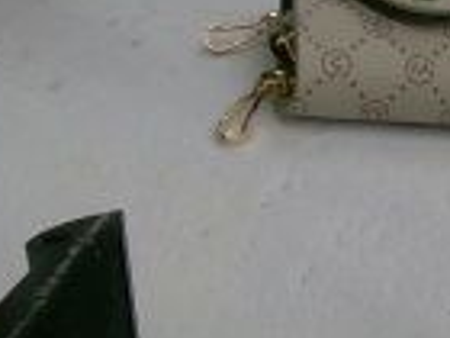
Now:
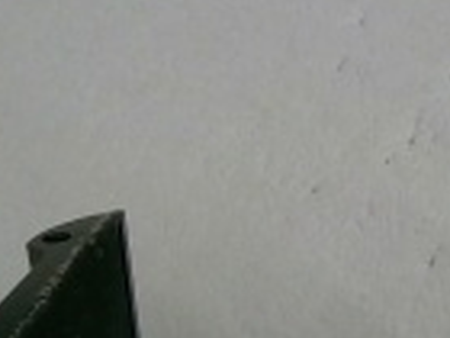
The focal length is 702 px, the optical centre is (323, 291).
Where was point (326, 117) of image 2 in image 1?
[213, 174]
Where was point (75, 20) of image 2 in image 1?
out of view
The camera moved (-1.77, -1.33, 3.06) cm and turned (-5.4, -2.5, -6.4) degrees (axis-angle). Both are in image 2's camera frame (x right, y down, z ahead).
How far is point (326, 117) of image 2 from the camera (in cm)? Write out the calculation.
Match in image 1: (213, 174)
Lens distortion: small
Corrected for the turn = (213, 174) rotated by (5.4, 2.5, 6.4) degrees = (260, 96)
Parallax in x = 260 − 326 = -66 px
Pixels from centre = 260 − 323 = -63 px
Depth = (focal length × move right − pixels from centre × move ahead) / parallax = (702 × (-1.77) − (-63) × 3.06) / (-66) = (-1242.54 − (-192.78)) / (-66) = -1049.76 / (-66) = 15.9 cm
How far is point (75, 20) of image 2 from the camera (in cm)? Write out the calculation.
Match in image 1: out of view, so can't triangulate
Depth by eye ≈ 16.5 cm
